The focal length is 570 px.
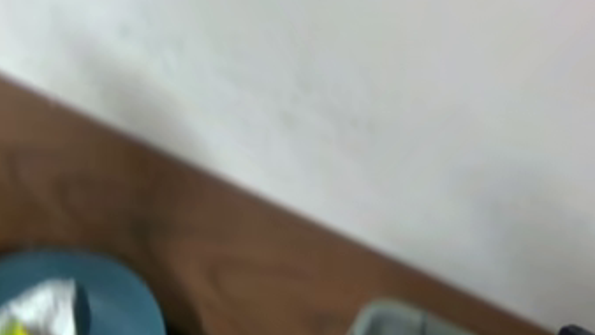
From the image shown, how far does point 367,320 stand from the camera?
1.333 feet

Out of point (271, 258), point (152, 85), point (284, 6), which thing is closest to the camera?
point (284, 6)

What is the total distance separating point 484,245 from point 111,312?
1.079ft

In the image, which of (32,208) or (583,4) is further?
(32,208)

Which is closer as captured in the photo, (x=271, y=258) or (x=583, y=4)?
(x=583, y=4)

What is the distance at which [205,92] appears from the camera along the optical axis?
570mm

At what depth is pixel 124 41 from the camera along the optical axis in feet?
1.920

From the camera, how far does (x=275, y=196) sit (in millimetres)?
612

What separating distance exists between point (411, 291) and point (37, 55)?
20.14 inches

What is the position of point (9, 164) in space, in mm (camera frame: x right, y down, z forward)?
(-327, -3, 624)

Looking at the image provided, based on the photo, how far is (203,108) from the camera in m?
0.586

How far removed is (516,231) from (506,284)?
65mm

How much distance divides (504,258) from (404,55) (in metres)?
0.202

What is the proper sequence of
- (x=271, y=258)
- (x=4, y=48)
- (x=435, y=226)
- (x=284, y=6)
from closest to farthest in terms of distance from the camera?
(x=284, y=6)
(x=435, y=226)
(x=271, y=258)
(x=4, y=48)

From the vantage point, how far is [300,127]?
535 mm

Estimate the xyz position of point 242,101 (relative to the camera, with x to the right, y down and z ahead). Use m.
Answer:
(-0.055, -0.064, 0.551)

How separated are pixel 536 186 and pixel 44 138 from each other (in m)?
0.529

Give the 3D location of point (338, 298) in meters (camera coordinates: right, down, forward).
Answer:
(0.037, 0.122, 0.535)

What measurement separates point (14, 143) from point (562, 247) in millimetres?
580

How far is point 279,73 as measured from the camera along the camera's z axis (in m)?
0.510

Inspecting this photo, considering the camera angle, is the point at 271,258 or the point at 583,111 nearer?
the point at 583,111

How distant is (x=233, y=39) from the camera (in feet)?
1.677

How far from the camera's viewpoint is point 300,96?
51.4 centimetres
